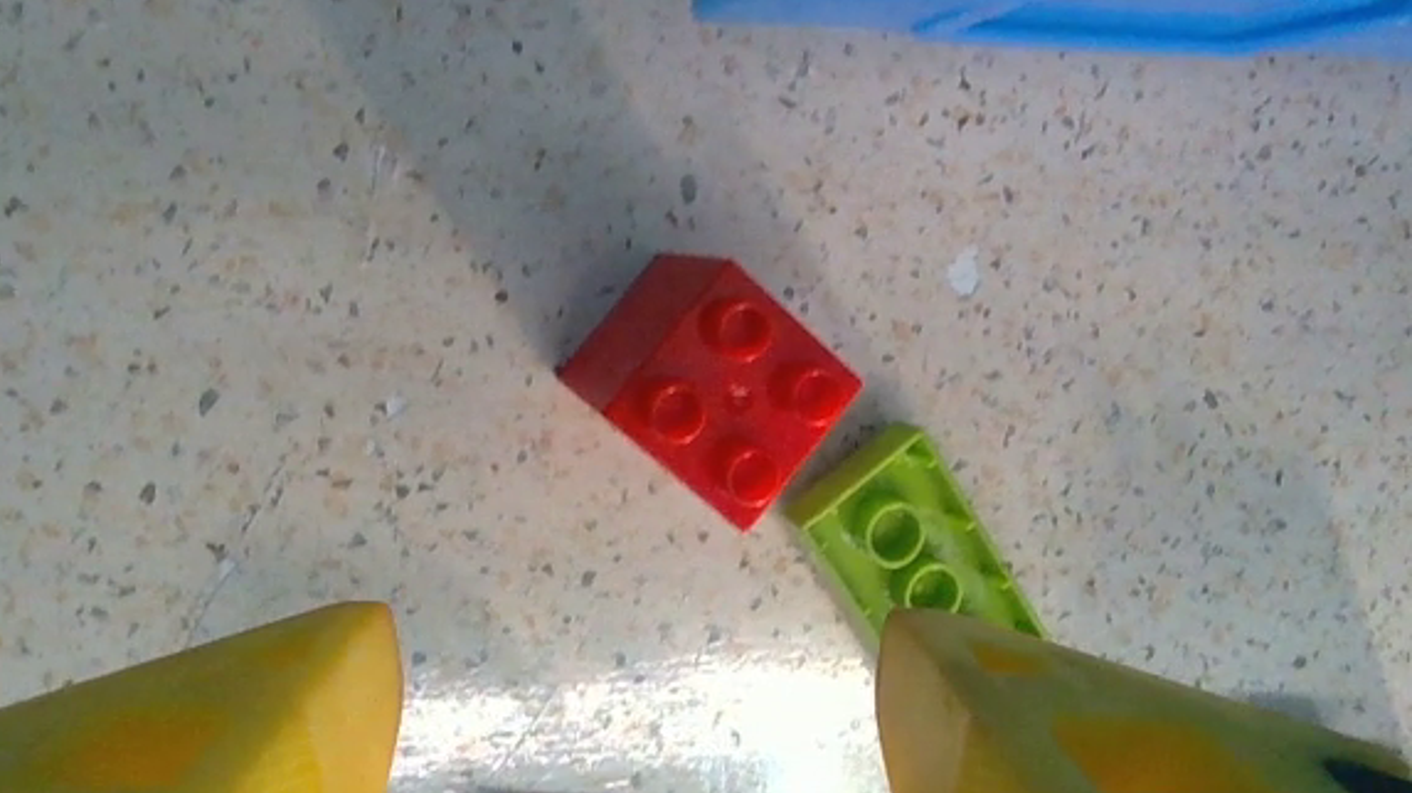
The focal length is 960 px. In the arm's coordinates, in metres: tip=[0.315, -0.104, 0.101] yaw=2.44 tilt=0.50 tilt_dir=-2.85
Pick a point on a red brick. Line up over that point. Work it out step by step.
Red brick: pixel (715, 382)
Going straight down, the gripper lands at: (500, 463)
Error right in the picture ≈ 0.027 m
Error up in the picture ≈ 0.019 m
Picture right, in the arm's axes = (cos(yaw), sin(yaw)) = (cos(2.44), sin(2.44)) = (-0.764, 0.645)
Picture up, in the arm's axes = (-sin(yaw), cos(yaw)) = (-0.645, -0.764)
Move = error right × picture right + error up × picture up = 0.027 × (-0.764, 0.645) + 0.019 × (-0.645, -0.764) = (-0.033, 0.003) m
Target = tip + move = (0.315, -0.104) + (-0.033, 0.003) = (0.282, -0.101) m
Length of the move = √((-0.033)² + 0.003²) = 0.033 m
Lined up already (within 0.02 m)? 0.033 ≥ 0.02, so no
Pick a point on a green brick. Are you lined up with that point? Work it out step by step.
Green brick: pixel (915, 543)
Going straight down, the gripper lands at: (500, 463)
Error right in the picture ≈ 0.081 m
Error up in the picture ≈ -0.018 m
Picture right, in the arm's axes = (cos(yaw), sin(yaw)) = (cos(2.44), sin(2.44)) = (-0.764, 0.645)
Picture up, in the arm's axes = (-sin(yaw), cos(yaw)) = (-0.645, -0.764)
Move = error right × picture right + error up × picture up = 0.081 × (-0.764, 0.645) + (-0.018) × (-0.645, -0.764) = (-0.050, 0.066) m
Target = tip + move = (0.315, -0.104) + (-0.050, 0.066) = (0.265, -0.038) m
Length of the move = √((-0.050)² + 0.066²) = 0.083 m
Lined up (within 0.02 m)? 0.083 ≥ 0.02, so no
